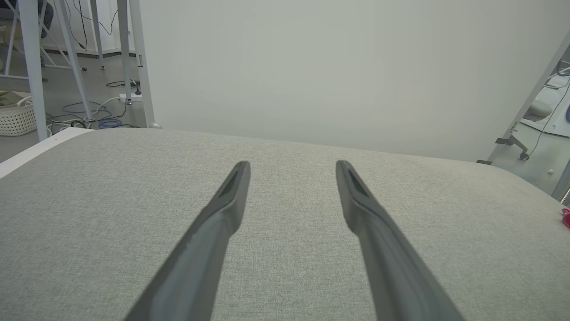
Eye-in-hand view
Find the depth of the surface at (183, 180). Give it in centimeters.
31.4 centimeters.
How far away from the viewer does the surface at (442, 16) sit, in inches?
21.5 inches.
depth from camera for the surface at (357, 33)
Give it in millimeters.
575 millimeters.
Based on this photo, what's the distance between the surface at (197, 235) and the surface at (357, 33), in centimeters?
65.6 centimeters.
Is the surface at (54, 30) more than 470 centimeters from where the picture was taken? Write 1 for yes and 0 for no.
0
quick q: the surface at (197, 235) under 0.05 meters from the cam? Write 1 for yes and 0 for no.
0
